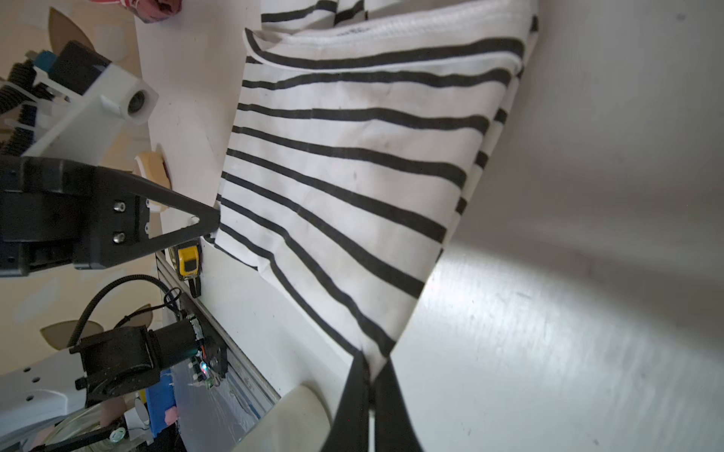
1. Tell me the distance between the camera and pixel (102,194).
Pixel (102,194) sits about 0.187 m away.
2. Less than 0.34 m between the lens and pixel (470,333)? Write 1 for yes and 0 for no.
1
3. Which is the more distant of pixel (95,35) and pixel (414,98)?
I'd go with pixel (95,35).
4. Find the depth of pixel (100,47).
It's about 0.511 m away.
5. pixel (626,336) further than 0.2 m from cam
Write 1 for yes and 0 for no.
0
